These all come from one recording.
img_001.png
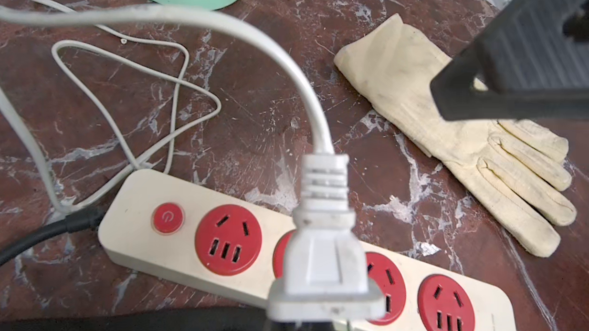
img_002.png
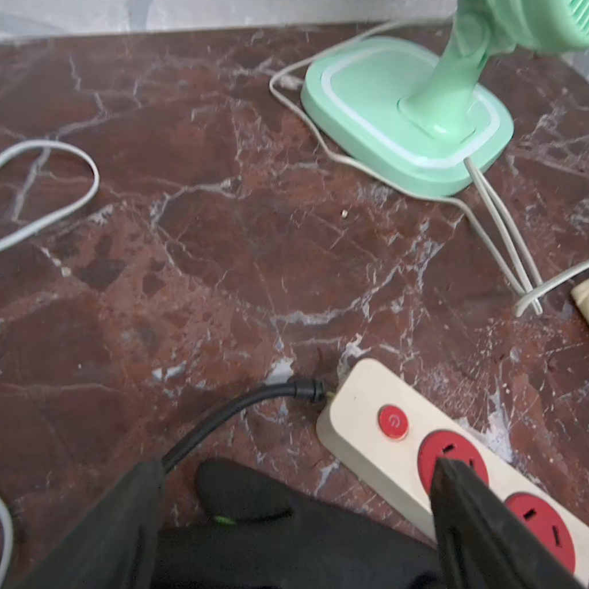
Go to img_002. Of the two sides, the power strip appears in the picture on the right.
